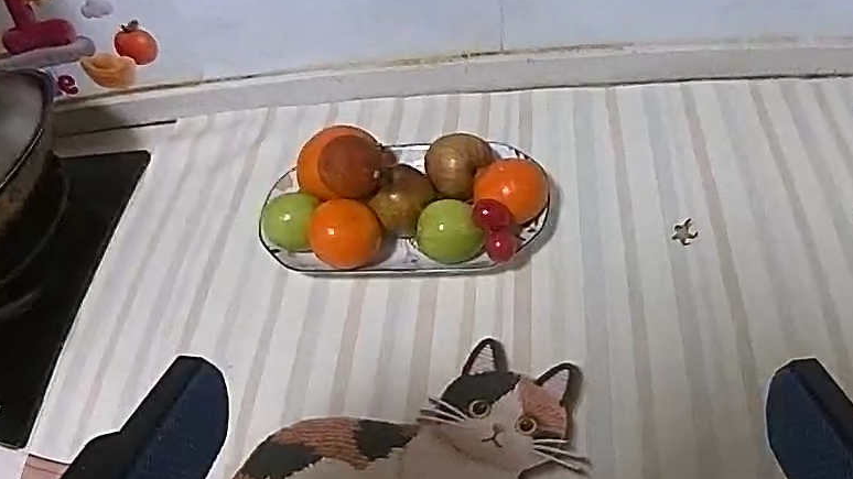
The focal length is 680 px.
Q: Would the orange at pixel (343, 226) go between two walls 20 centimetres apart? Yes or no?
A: Yes.
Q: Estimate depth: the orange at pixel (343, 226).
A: 56.4 centimetres.
